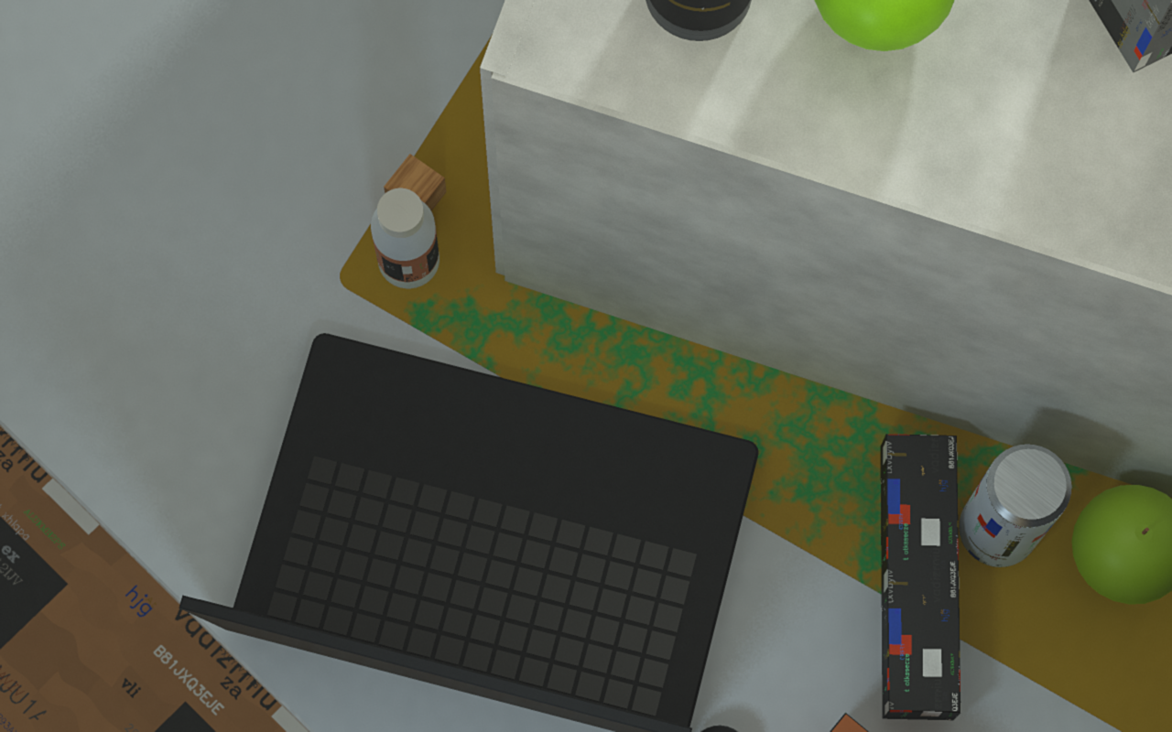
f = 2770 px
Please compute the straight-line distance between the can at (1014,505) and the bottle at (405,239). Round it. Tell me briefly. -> Just about 0.4 m.
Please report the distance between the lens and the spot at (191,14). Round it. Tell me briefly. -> Depth: 1.9 m.
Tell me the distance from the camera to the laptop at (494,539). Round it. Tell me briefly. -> Somewhere near 1.8 m.
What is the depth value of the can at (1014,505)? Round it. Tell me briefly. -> I'd say 1.7 m.
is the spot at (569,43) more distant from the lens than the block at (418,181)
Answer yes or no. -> no
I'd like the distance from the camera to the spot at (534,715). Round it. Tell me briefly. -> Roughly 1.8 m.
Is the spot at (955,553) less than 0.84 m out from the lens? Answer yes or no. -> no
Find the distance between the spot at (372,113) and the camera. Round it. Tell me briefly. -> Depth: 1.9 m.
